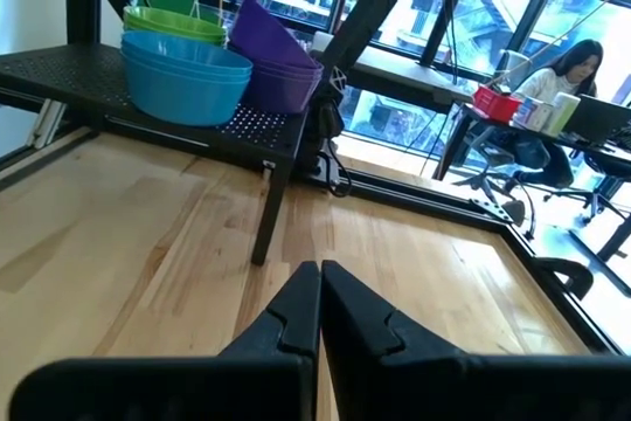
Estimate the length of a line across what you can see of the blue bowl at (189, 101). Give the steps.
Physical size ≈ 9.5 cm
Edge pixels: (128, 85), (235, 106)
Apparent size = √((235 − 128)² + (106 − 85)²) = 109 px
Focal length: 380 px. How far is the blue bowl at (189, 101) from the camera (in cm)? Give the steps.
Depth = focal length × physical size ÷ apparent size = 380 × 9.5 ÷ 109 = 33.1 cm
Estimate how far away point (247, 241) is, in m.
0.452
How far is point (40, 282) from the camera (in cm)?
32.4
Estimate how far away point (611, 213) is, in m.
3.243
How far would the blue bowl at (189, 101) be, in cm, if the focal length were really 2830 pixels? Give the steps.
Depth = focal length × physical size ÷ apparent size = 2830 × 9.5 ÷ 109 = 246.7 cm
